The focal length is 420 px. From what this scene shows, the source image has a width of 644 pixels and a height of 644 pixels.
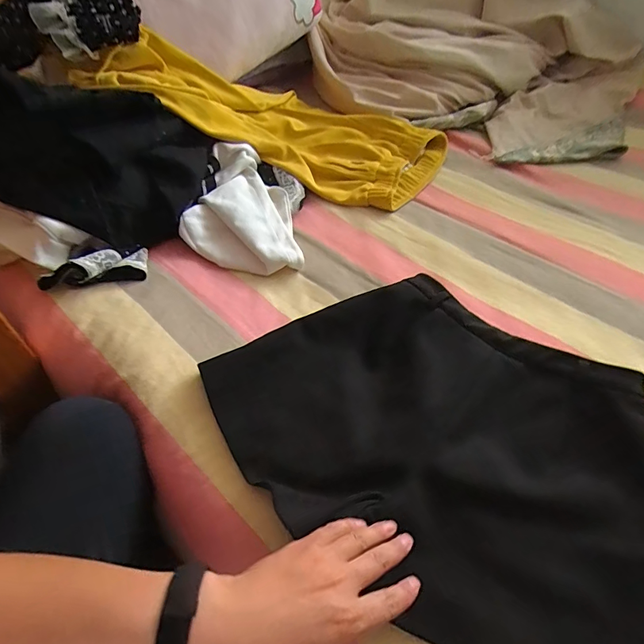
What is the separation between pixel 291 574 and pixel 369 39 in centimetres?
112.1

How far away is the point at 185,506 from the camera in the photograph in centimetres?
45.1

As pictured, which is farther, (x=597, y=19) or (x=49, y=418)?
(x=597, y=19)

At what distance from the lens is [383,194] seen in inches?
30.93

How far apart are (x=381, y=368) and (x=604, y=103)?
991mm

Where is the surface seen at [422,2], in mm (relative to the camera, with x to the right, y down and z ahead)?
(301, -959, 1265)

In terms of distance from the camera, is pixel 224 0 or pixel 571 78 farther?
pixel 571 78

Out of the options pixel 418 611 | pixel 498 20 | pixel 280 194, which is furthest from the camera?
pixel 498 20

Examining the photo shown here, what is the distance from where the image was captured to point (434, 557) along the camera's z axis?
0.39 m

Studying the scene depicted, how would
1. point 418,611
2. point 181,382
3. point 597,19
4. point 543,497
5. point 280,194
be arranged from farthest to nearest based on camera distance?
1. point 597,19
2. point 280,194
3. point 181,382
4. point 543,497
5. point 418,611

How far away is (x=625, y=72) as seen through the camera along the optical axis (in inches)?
40.91

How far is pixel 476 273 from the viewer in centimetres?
69.5

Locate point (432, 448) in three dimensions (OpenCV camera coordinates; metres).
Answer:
(0.120, 0.137, 0.458)

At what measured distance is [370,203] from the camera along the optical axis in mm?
790

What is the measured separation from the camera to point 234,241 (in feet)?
2.29

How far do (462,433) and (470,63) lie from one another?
0.90 metres

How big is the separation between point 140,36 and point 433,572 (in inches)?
37.21

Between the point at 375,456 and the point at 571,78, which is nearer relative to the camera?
the point at 375,456

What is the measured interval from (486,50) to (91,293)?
0.99 meters

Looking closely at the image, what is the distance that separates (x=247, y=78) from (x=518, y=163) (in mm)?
668

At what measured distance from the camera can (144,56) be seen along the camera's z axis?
787 millimetres

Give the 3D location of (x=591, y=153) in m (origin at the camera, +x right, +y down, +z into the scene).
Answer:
(0.588, -0.367, 0.921)

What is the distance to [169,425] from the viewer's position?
495 millimetres
